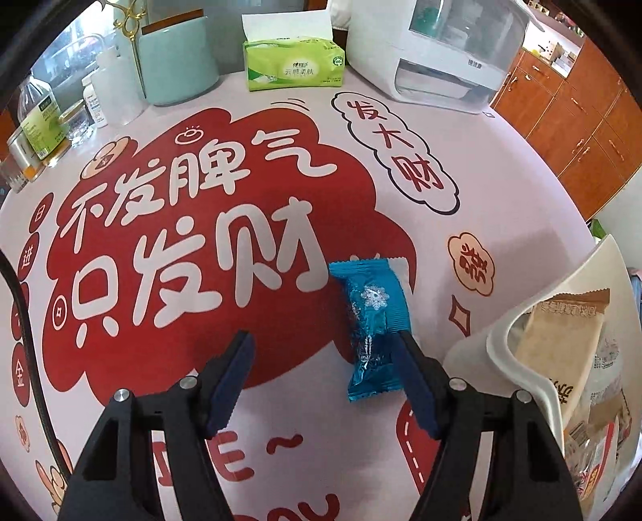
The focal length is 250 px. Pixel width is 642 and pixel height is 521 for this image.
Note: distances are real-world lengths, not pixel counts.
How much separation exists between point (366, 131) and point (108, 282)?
0.275 metres

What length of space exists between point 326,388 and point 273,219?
0.378ft

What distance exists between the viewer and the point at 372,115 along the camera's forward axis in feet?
0.811

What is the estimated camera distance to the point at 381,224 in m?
0.176

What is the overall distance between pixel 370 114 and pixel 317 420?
1.005ft

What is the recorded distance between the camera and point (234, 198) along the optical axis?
0.172 metres

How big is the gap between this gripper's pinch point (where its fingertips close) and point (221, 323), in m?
0.057

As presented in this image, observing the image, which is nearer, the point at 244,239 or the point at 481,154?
the point at 244,239

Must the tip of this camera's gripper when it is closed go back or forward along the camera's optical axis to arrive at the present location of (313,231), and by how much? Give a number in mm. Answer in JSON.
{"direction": "forward", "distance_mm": 36}

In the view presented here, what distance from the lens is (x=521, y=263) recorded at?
181mm

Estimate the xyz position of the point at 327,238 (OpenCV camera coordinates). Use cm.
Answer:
(0.5, -2.3, 16.6)

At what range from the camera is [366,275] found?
116mm

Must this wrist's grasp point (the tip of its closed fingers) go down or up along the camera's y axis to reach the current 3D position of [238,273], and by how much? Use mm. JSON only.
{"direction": "up", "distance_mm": 34}

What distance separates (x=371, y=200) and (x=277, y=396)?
153mm

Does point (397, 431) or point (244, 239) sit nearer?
point (397, 431)

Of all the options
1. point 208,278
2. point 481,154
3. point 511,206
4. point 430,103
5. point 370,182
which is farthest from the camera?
point 430,103

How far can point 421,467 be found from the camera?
106 mm

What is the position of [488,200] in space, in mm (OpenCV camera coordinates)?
(179, -76, 210)

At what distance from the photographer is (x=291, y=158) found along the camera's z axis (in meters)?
0.197

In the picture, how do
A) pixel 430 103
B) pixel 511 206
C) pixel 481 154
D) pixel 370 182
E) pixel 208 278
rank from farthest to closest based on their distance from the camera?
pixel 430 103 → pixel 481 154 → pixel 511 206 → pixel 370 182 → pixel 208 278

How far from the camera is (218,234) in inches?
6.23

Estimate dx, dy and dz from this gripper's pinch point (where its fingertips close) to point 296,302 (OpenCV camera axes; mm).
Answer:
(-13, -17, 14)

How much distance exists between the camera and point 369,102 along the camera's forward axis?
0.866 feet

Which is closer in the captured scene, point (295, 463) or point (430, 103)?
point (295, 463)

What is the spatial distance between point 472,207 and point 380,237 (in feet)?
0.376

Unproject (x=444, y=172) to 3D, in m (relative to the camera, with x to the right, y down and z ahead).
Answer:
(0.129, -0.102, 0.216)

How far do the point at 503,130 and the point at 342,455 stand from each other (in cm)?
55.7
